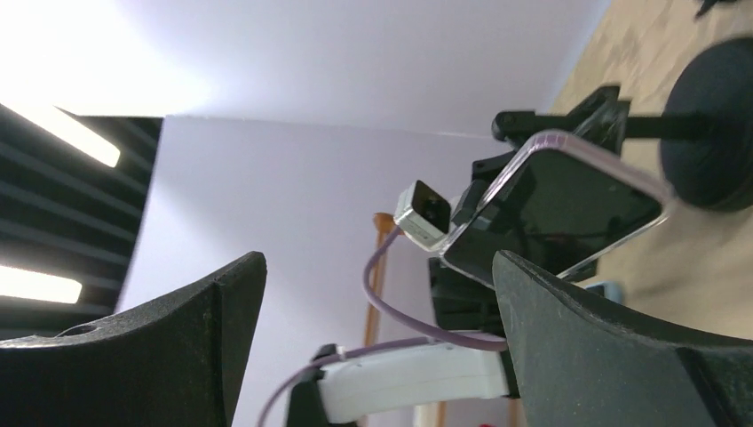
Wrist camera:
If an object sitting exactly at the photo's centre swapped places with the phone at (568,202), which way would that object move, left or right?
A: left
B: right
B: right
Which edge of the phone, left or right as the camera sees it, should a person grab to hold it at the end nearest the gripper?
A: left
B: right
A: left
